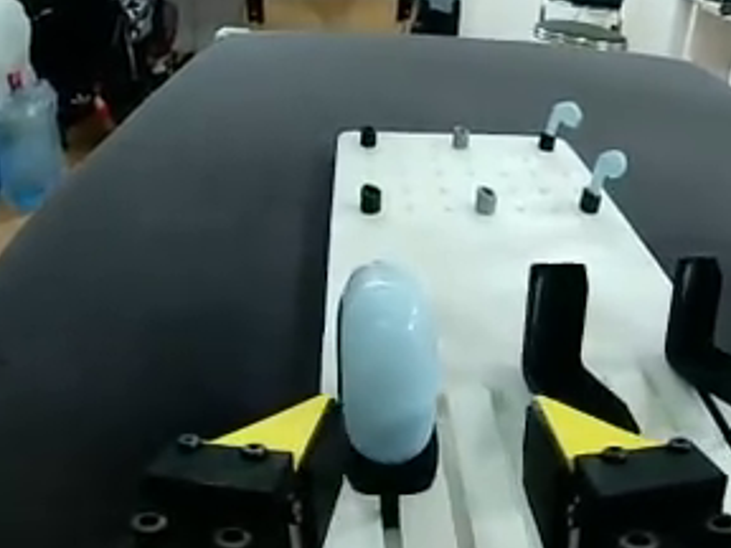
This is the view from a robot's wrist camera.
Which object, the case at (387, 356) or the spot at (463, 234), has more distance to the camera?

the spot at (463, 234)

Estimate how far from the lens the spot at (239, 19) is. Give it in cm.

251.6 cm

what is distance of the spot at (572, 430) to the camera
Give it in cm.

9.6 cm

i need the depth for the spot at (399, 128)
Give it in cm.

38.8 cm

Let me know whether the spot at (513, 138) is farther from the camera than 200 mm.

yes

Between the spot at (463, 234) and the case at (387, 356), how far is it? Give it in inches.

5.7 in

